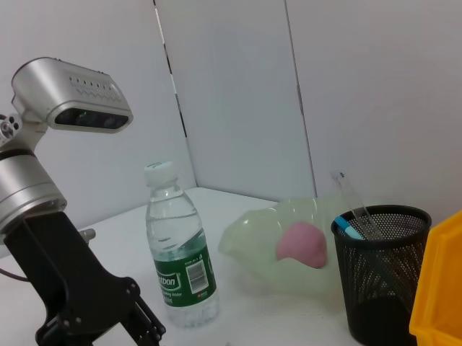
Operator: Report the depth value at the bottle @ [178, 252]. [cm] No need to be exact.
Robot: The camera is 44 centimeters from the bottle @ [178, 252].
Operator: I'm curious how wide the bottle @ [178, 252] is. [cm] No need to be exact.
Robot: Roughly 6 centimeters.
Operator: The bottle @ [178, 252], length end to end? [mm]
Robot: Roughly 179 millimeters at its longest.
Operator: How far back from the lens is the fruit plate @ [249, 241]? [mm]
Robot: 585 millimeters from the camera.
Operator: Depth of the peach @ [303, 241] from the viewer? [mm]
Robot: Around 527 millimeters.
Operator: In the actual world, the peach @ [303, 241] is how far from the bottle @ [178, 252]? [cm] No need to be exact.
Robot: That's roughly 16 centimeters.
